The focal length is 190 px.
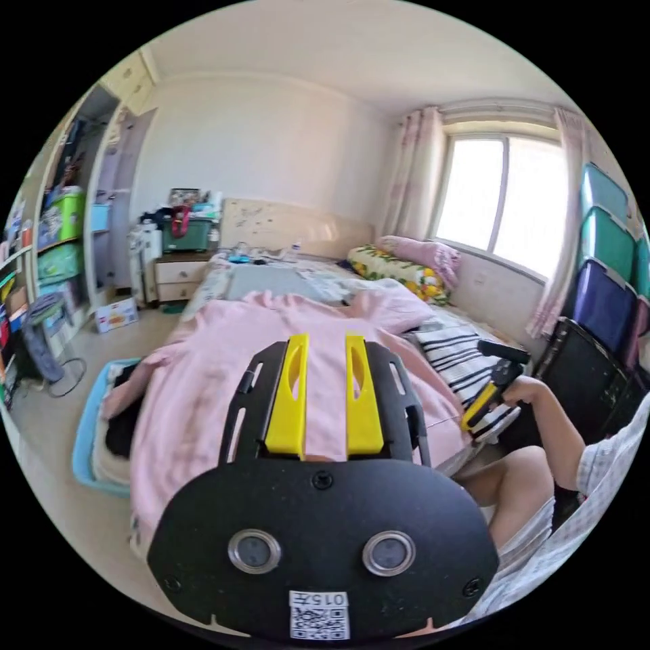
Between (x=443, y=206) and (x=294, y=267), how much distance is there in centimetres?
198.7

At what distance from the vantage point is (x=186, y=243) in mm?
1469

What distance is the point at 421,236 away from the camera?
195.7 cm

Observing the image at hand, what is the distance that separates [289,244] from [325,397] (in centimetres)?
225.1

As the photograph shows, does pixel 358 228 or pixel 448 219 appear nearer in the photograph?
pixel 448 219

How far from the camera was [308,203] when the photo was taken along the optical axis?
81.52 inches

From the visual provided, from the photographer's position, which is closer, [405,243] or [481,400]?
[481,400]

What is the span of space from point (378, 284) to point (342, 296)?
0.237 meters

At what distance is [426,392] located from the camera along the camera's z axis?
0.396 m

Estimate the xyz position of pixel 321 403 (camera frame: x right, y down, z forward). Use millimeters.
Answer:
(-8, 125, 309)

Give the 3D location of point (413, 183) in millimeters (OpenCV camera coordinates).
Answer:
(1055, -1794, 1765)

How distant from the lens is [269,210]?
1909 mm

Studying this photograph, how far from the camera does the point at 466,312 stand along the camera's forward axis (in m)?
1.593

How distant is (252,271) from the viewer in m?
1.302

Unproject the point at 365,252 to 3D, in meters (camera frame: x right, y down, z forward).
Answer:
(0.414, -0.842, 1.931)

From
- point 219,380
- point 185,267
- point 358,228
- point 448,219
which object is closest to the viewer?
point 219,380

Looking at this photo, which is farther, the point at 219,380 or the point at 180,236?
the point at 180,236

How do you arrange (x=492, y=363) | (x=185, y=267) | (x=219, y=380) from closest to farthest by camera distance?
(x=219, y=380), (x=492, y=363), (x=185, y=267)

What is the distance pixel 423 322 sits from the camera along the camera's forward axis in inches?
29.27

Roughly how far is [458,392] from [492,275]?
168.1cm

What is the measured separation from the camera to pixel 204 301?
0.753m

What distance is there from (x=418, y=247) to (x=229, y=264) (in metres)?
1.656

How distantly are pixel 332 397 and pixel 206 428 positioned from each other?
0.212m
